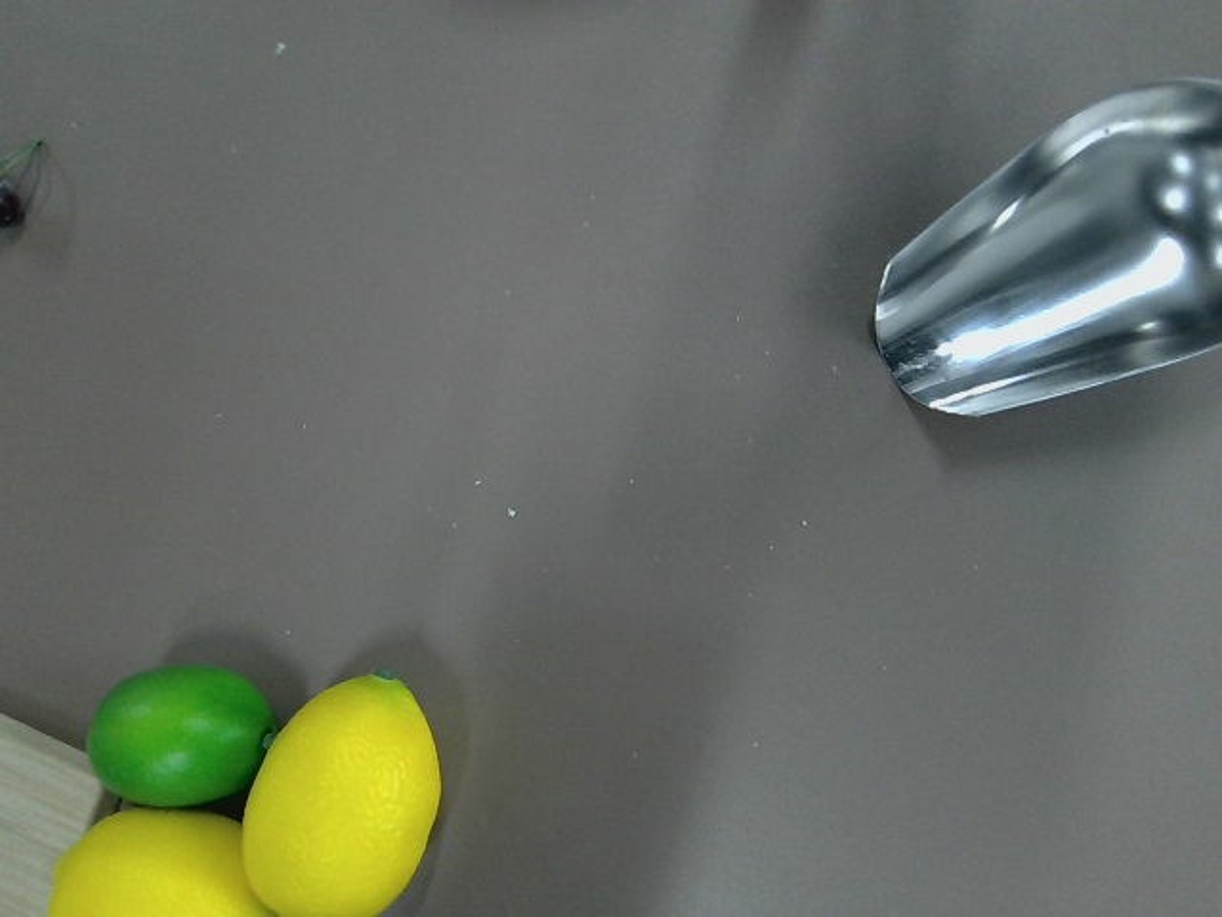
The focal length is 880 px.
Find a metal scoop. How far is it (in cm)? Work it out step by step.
Pixel: (1049, 287)
Endpoints: (1027, 146), (1099, 385)
Size in the image = √((1099 − 1027)² + (385 − 146)²) = 250 px
Real size ≈ 9.4 cm
Depth = focal length × real size ÷ size in the image = 880 × 9.4 ÷ 250 = 33.1 cm
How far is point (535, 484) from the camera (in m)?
0.365
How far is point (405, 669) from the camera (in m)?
0.363
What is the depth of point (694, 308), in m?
0.365
